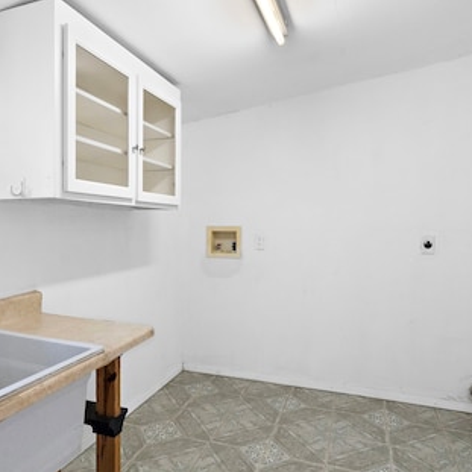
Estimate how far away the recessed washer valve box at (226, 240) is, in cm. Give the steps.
Endpoints: (206, 242), (241, 242)
True size ~ 28.7 cm
Size in the image = 241 - 206 = 35 px
Focal length ~ 400 px
Depth = focal length * true size / size in the image = 400 * 28.7 / 35 = 328.0 cm
